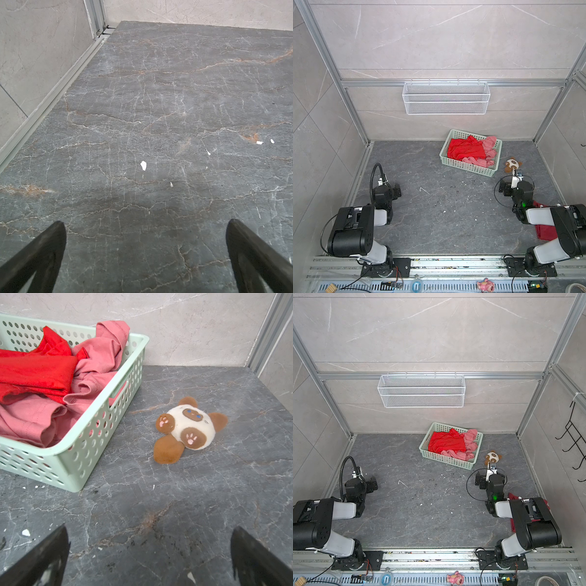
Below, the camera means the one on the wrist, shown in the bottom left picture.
From the jaws, how far left or right is the brown-and-white plush toy at (188, 427) (cm)? Roughly is fine.
Right 5 cm.

From the jaws, how far left or right is the bright red t-shirt at (10, 369) (cm)? Roughly is fine.
Left 18 cm.

Camera-to-brown-and-white plush toy at (188, 427) range (cm)? Roughly is fine.
Approximately 21 cm.

